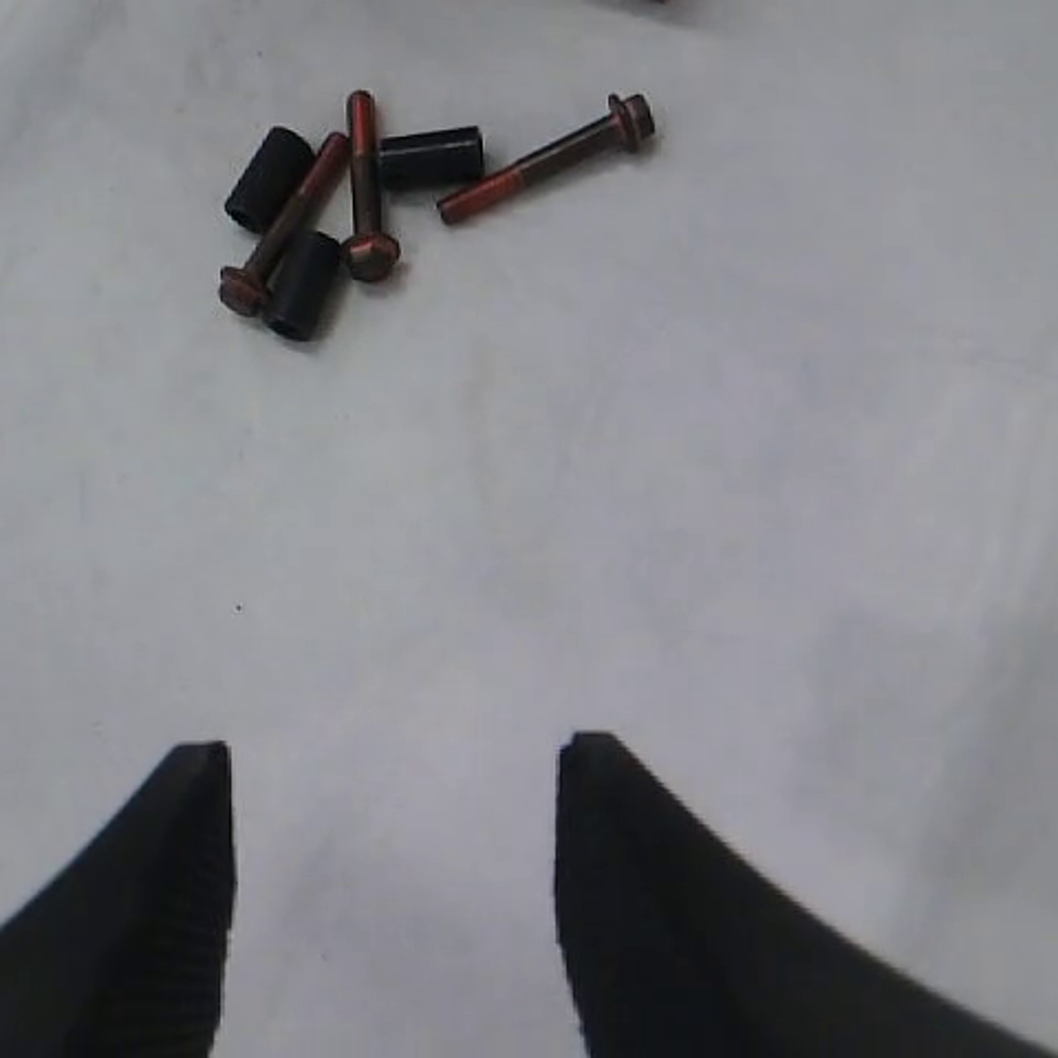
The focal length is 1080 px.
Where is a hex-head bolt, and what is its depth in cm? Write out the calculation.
Position in the image: (241, 285)
Opposite edges: (230, 309), (333, 132)
Span in pixels = √((333 - 230)² + (309 - 132)²) = 205 px
True span ≈ 7.1 cm
Distance from the camera = focal length × true span / span in pixels = 1080 × 7.1 / 205 = 37.4 cm
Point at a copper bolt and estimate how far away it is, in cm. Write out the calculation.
Position in the image: (627, 126)
Opposite edges: (458, 224), (649, 107)
Span in pixels = √((649 - 458)² + (224 - 107)²) = 224 px
True span ≈ 6.9 cm
Distance from the camera = focal length × true span / span in pixels = 1080 × 6.9 / 224 = 33.3 cm
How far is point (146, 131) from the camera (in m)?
0.393
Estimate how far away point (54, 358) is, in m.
0.376
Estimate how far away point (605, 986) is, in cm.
9.7
